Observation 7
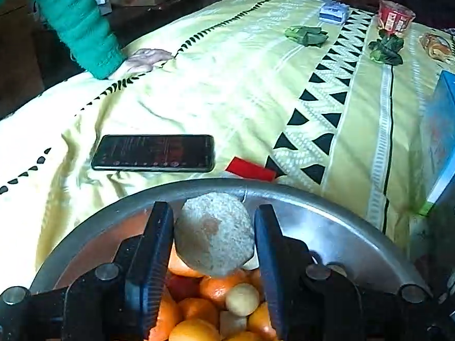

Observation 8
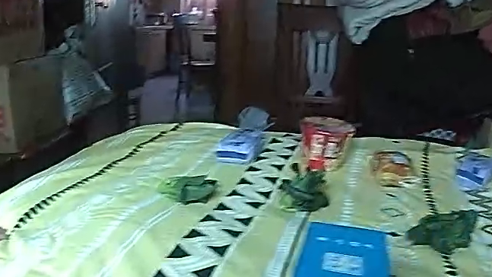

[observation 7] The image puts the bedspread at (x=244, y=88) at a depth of 0.577m.
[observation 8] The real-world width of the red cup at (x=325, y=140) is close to 0.112m.
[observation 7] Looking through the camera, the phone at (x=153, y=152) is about 0.422m away.
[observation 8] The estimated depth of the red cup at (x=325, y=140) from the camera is 1.111m.
